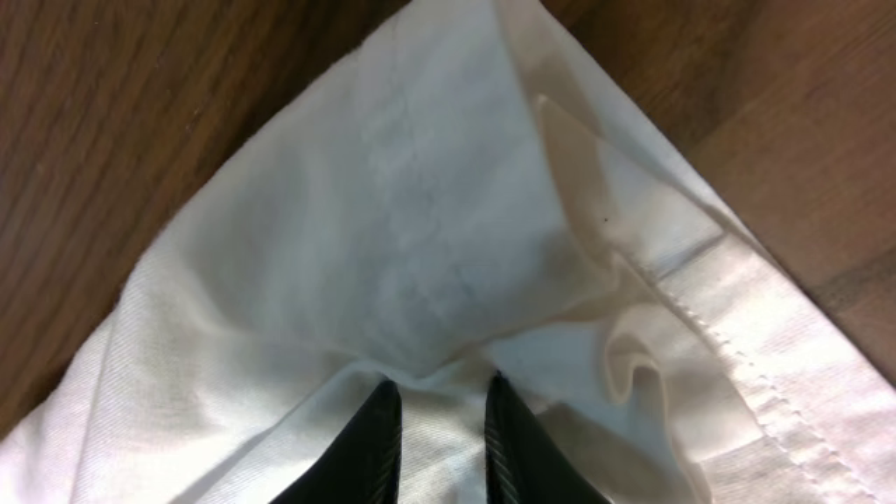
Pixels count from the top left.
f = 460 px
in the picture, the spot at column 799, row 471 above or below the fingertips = Below
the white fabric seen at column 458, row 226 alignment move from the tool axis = Right: 3 millimeters and up: 42 millimeters
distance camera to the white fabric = 78 millimeters
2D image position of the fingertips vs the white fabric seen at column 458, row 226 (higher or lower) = Lower
